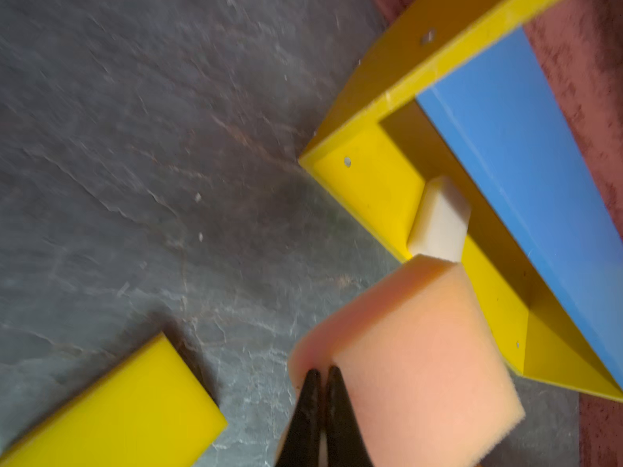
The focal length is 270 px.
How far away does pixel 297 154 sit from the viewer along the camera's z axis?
0.269m

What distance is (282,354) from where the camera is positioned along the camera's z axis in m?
0.234

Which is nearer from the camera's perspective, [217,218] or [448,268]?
[448,268]

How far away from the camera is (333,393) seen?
80 millimetres

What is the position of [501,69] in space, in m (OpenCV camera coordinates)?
(0.159, -0.128, 0.213)

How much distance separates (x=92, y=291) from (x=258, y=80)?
0.685 feet

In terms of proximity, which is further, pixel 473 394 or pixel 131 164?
pixel 131 164

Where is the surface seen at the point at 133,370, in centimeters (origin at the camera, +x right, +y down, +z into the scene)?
(-10.1, 7.4, 15.9)

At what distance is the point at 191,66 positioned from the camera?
22.5 centimetres

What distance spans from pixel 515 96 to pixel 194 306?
12.20 inches

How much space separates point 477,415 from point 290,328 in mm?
159

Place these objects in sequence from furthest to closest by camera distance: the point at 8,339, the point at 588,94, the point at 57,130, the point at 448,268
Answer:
the point at 588,94 > the point at 57,130 > the point at 8,339 > the point at 448,268

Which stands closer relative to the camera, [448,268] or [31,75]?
[448,268]

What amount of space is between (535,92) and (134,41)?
0.359m

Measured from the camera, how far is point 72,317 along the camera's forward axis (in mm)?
168

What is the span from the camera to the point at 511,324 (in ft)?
1.426

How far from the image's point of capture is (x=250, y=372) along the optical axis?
0.715 ft

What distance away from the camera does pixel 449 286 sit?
0.101 metres

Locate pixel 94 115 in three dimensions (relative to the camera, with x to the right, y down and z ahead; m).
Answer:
(-0.146, -0.075, 0.187)

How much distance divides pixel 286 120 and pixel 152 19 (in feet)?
0.409

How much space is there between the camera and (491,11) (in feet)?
0.379

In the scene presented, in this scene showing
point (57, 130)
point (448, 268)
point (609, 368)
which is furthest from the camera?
point (609, 368)

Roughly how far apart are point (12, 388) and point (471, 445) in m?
0.230
